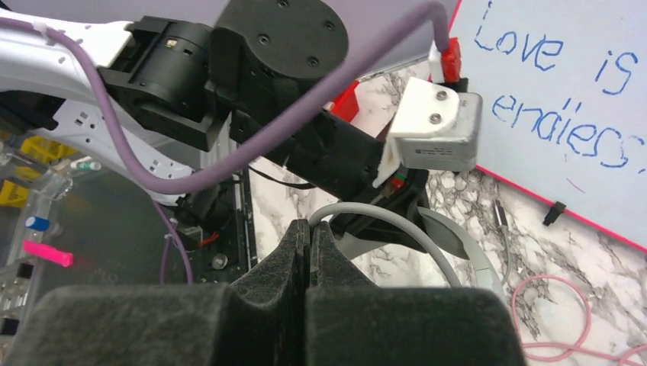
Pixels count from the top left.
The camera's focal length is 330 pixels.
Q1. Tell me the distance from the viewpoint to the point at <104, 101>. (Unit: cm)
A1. ~21 centimetres

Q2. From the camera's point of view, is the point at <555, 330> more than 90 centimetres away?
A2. Nope

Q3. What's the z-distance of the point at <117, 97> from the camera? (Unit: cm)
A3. ~23 centimetres

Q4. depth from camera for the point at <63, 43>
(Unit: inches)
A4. ~10 inches

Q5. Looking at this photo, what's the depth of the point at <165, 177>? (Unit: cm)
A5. ~48 centimetres

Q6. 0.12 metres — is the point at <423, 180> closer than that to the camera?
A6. Nope

